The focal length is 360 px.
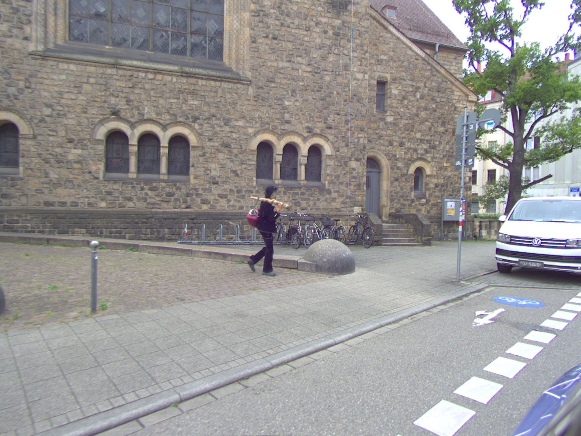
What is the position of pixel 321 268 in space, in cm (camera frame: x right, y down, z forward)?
(71, 111, 837)

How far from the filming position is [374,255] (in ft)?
36.3

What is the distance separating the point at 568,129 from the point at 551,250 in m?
29.1

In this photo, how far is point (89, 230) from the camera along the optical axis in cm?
1145

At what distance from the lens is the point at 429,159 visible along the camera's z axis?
56.9 feet

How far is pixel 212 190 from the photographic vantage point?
42.4 feet

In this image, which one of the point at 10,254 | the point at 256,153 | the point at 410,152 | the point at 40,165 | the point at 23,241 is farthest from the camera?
the point at 410,152

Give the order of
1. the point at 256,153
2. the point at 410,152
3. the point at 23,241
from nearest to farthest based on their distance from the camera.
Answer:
the point at 23,241, the point at 256,153, the point at 410,152

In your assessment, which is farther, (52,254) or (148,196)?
(148,196)

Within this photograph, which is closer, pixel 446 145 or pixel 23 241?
pixel 23 241

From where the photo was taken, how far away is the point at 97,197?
11.6m

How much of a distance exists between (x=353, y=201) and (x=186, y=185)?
6.69 m

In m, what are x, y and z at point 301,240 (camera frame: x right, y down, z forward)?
(0.34, 0.72, 11.96)

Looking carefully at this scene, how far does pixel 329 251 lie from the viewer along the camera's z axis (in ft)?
27.7

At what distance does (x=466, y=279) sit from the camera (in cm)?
810

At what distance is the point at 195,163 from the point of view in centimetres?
1268

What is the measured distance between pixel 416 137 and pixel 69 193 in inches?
575

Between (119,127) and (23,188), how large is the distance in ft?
11.5

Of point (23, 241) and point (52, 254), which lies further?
point (23, 241)

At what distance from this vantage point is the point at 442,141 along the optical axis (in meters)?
17.6

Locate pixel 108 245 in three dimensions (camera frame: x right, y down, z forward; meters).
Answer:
(-4.81, 0.70, 9.23)

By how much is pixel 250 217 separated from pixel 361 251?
5.43 meters

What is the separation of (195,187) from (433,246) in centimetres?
938
